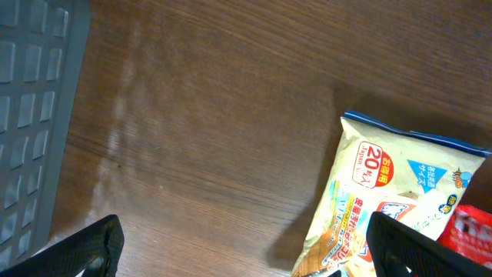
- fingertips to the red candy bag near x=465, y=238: 0.26 m
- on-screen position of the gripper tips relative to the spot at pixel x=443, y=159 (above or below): below
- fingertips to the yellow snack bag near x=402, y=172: 0.18 m
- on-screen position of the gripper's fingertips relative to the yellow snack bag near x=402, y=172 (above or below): below
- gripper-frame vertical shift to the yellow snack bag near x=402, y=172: 0.05 m down
